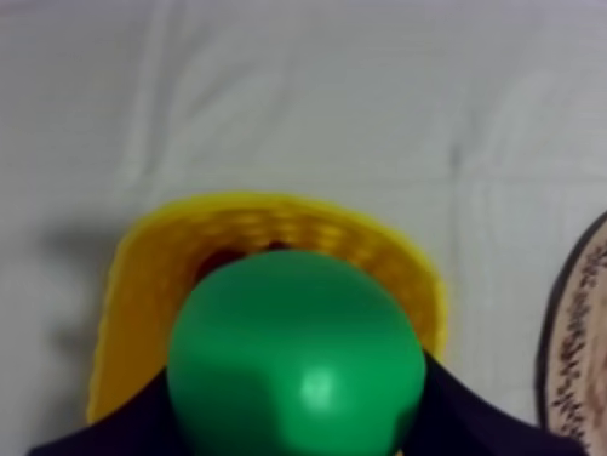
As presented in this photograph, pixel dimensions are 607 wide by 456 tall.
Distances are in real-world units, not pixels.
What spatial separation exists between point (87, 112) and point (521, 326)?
0.440m

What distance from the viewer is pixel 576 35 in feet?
1.302

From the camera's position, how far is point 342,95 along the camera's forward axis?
0.396 metres

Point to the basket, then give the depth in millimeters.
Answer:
(142,261), 286 millimeters

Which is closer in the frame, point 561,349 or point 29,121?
point 561,349

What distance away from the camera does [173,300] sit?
331mm

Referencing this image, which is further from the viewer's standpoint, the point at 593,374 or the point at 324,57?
the point at 324,57

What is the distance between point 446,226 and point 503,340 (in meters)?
0.104

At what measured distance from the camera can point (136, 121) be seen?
0.410m

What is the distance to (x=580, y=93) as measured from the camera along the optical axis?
0.384 meters

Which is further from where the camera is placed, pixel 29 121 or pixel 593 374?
pixel 29 121

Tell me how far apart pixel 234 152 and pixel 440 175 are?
17.4 centimetres

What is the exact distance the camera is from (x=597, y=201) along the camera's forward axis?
0.359m

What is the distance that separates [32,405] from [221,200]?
0.283 m

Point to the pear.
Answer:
(293,359)

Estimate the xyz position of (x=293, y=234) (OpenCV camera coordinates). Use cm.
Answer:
(-0.6, 0.4, 30.4)

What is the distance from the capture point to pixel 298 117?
1.296 feet

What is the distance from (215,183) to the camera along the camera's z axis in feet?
1.274

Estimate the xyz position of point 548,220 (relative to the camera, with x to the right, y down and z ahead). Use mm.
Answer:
(209, -7, 362)
